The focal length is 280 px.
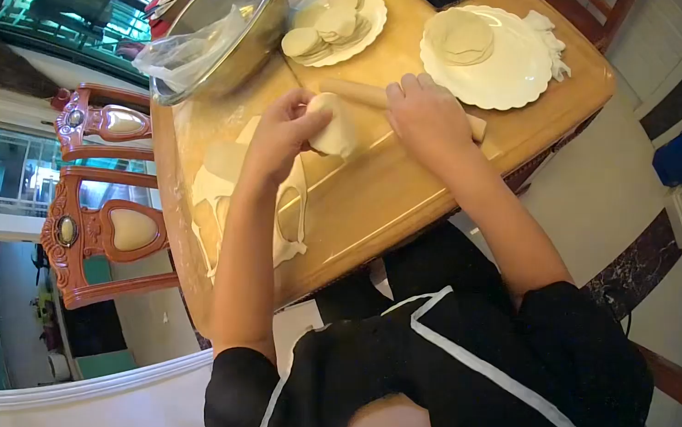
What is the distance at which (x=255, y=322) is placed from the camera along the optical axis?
1.025 ft

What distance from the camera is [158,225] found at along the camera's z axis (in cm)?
82.8

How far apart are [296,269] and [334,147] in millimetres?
188

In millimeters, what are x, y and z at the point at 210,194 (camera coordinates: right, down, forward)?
(-249, -39, 497)

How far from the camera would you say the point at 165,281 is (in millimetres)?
605

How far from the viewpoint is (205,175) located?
20.01 inches

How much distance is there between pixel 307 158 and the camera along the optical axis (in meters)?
0.410

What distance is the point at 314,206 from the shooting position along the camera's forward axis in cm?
39.1

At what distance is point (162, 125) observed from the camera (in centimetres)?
62.9

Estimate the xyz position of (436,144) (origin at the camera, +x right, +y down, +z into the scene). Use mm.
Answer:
(103, -75, 287)

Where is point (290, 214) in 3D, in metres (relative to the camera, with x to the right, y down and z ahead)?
(-0.072, 0.001, 0.405)

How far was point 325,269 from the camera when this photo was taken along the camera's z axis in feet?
1.255

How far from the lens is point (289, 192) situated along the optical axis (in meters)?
0.412

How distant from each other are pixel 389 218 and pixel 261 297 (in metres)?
0.183
